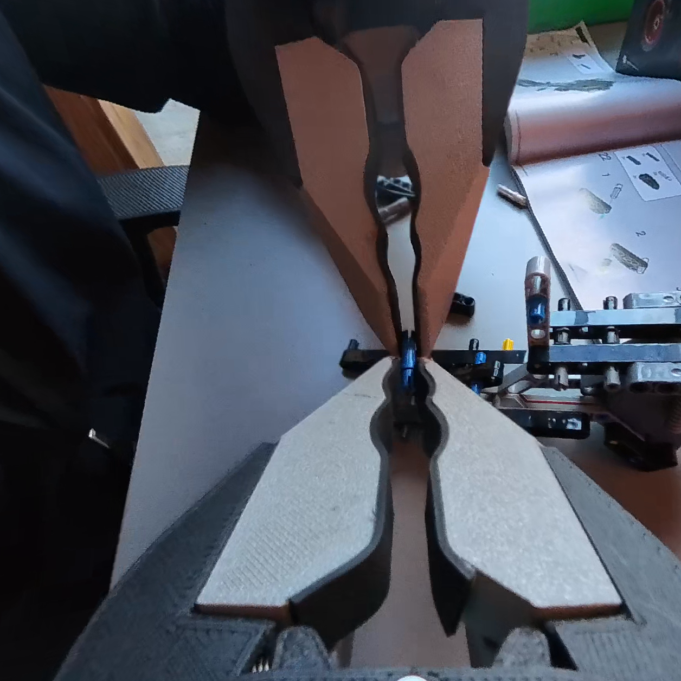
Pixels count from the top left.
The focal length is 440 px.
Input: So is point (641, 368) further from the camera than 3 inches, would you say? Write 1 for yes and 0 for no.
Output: 1
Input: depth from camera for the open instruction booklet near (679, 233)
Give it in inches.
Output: 9.5 inches
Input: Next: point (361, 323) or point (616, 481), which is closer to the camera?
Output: Point (616, 481)
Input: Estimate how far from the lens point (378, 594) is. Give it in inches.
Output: 2.8 inches
